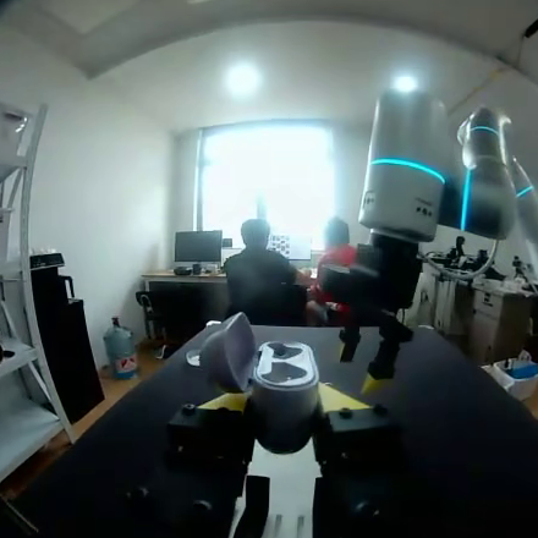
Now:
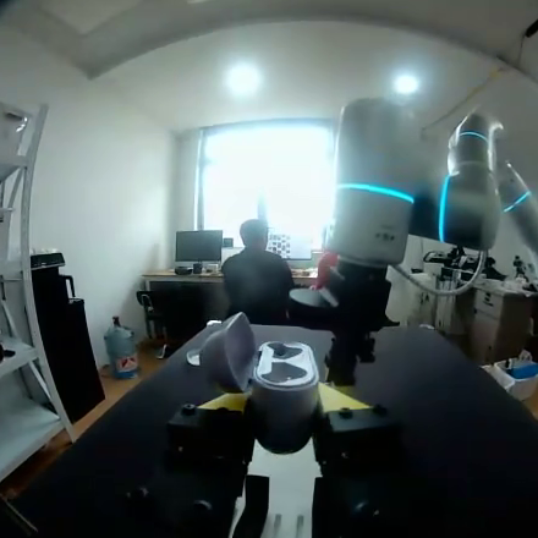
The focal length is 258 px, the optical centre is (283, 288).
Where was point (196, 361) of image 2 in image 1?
[195, 361]
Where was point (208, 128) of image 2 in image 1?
[207, 129]
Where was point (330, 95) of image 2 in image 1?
[330, 96]
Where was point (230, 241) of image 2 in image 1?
[229, 241]
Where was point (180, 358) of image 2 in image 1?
[179, 359]
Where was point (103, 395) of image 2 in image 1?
[102, 396]
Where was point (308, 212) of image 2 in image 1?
[308, 212]
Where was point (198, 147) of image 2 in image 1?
[197, 147]
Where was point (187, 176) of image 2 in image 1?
[187, 177]
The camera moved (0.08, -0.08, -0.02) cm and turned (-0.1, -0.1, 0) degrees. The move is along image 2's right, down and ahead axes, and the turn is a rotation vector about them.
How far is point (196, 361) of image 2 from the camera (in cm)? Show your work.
Match in image 1: (195, 361)
Lens distortion: too large to triangulate
Estimated depth ≈ 50.5 cm
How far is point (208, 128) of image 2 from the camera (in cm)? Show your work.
Match in image 1: (207, 129)
Lens distortion: too large to triangulate
Estimated depth ≈ 269.0 cm
